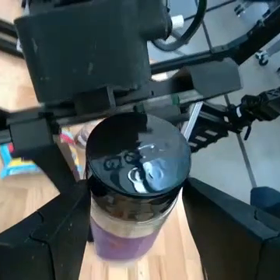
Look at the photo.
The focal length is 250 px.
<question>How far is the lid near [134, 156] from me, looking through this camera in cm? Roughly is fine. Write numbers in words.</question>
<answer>ten centimetres</answer>
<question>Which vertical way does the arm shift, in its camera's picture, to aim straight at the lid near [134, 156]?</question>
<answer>up</answer>
